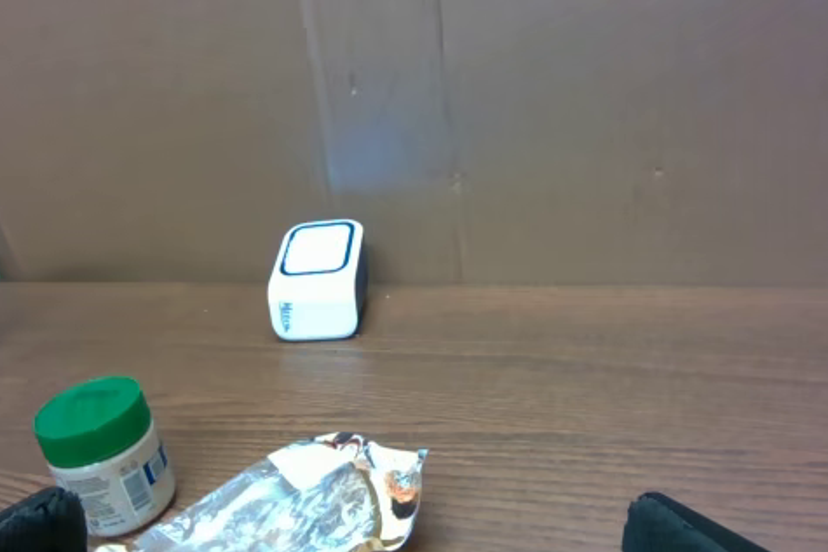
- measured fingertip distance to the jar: 28.3 cm.
